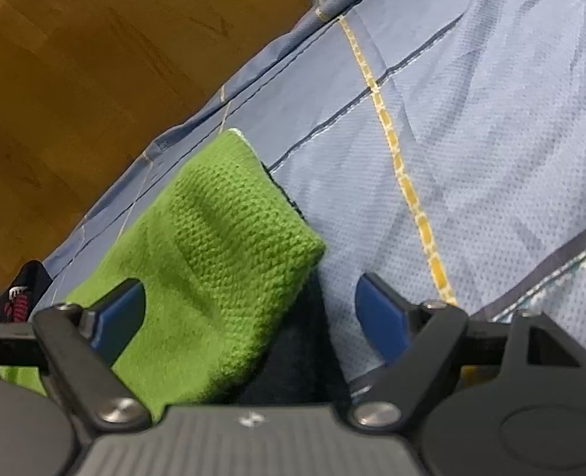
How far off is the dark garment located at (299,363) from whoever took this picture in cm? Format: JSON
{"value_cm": 14.1}

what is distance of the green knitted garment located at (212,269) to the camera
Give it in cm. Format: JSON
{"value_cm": 18.3}

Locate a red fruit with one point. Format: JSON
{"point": null}

